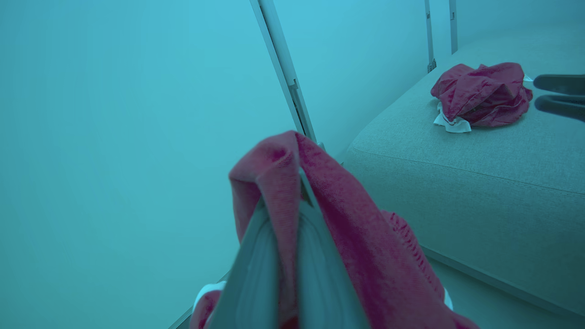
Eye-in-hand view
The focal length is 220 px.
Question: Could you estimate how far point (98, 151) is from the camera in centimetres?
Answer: The distance from the camera to point (98, 151) is 45.8 cm.

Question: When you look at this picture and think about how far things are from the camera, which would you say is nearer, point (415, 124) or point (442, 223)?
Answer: Of point (415, 124) and point (442, 223), the lower depth value goes to point (442, 223).

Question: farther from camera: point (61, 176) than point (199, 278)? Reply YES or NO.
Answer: NO

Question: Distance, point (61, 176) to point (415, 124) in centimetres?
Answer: Taking depth into account, point (61, 176) and point (415, 124) are 76.8 cm apart.

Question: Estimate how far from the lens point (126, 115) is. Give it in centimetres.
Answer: The depth of point (126, 115) is 48.1 cm.

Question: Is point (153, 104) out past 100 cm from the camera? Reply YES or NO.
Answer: NO

